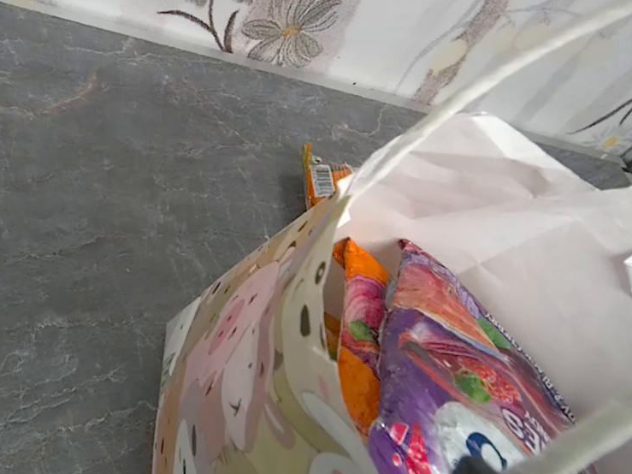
The additional distance from the camera to the spot at pixel (557, 10), beyond the spot at pixel (227, 366), is 0.527 metres.
Along the camera's viewing axis, the spot at pixel (475, 217) is 0.288 metres out.
The distance of the spot at pixel (557, 10) from the spot at pixel (227, 366) is about 0.666 metres.
Between the spot at pixel (121, 163) and the spot at pixel (388, 204), the one that comes first in depth is the spot at pixel (388, 204).
The camera depth at the spot at pixel (26, 188) is 0.383 metres.
In camera coordinates, the spot at pixel (279, 374) has a depth of 0.153 metres.
